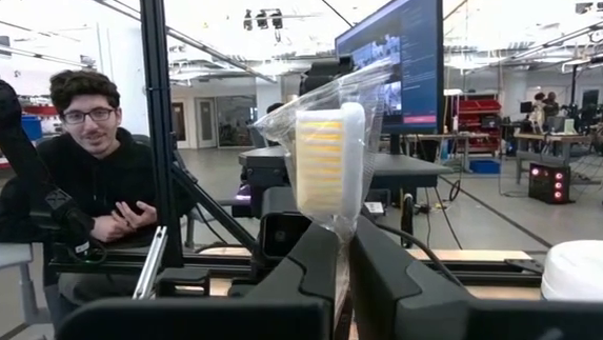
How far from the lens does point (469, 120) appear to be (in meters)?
5.611

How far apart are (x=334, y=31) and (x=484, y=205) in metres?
3.214

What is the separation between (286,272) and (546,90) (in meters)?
6.613

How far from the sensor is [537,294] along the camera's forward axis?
59.8 centimetres

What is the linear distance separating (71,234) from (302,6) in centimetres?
498.7

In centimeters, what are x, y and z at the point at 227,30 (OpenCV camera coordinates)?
(-110.9, -211.0, 517.9)

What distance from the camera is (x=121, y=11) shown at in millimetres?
4033

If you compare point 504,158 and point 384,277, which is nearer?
point 384,277

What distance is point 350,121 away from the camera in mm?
85

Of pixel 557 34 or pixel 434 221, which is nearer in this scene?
pixel 434 221

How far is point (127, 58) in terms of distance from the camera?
4.189 metres

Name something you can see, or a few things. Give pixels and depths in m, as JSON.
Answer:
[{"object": "person", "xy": [93, 180], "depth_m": 1.027}]

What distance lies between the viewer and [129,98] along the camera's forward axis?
4180 mm

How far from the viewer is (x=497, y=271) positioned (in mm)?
660

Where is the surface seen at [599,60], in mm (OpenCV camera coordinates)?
(4128, -1515, 4628)

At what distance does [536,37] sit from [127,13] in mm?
5666

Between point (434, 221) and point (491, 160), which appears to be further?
point (491, 160)

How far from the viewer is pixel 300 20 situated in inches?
200.32
